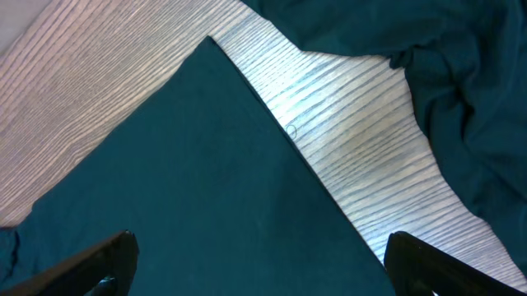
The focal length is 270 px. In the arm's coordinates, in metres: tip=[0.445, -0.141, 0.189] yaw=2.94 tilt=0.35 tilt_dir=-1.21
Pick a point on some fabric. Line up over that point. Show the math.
Fabric: pixel (454, 39)
Where the gripper would land: (296, 156)
Error right in the picture ≈ 0.129 m
Error up in the picture ≈ 0.108 m
Picture right, in the arm's axes = (cos(yaw), sin(yaw)) = (cos(2.94), sin(2.94)) = (-0.980, 0.200)
Picture up, in the arm's axes = (-sin(yaw), cos(yaw)) = (-0.200, -0.980)
Move = error right * picture right + error up * picture up = 0.129 * (-0.980, 0.200) + 0.108 * (-0.200, -0.980) = (-0.148, -0.080) m
Goal = tip + move = (0.445, -0.141) + (-0.148, -0.080) = (0.297, -0.221) m
Length of the move = sqrt((-0.148)^2 + (-0.080)^2) = 0.168 m
Already lined up (within 0.02 m)? 0.168 >= 0.02, so no
